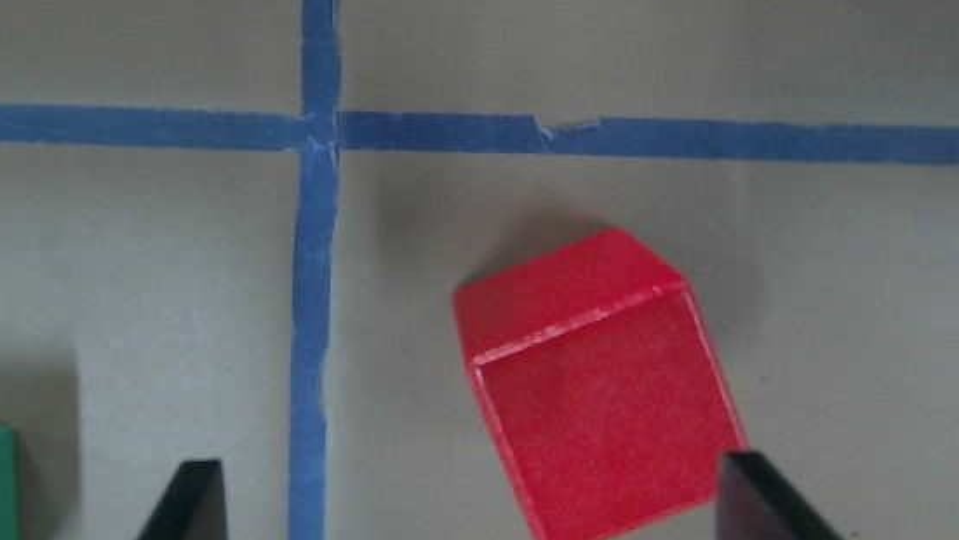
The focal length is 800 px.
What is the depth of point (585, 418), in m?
0.168
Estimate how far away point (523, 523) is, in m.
0.221
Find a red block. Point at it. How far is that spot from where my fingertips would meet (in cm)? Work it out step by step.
Where the fingertips would meet: at (466, 478), depth ≈ 16.0 cm
Red block: at (589, 356), depth ≈ 16.6 cm
Forward = object depth - fingertip depth = 16.6 - 16.0 = 0.6 cm
Right of the fingertips ≈ 2.6 cm
Down from the fingertips ≈ -2.3 cm
Total distance = sqrt(forward^2 + right^2 + down^2) = sqrt(0.6^2 + 2.6^2 + (-2.3)^2) = 3.5 cm
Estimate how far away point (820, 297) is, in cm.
21.2
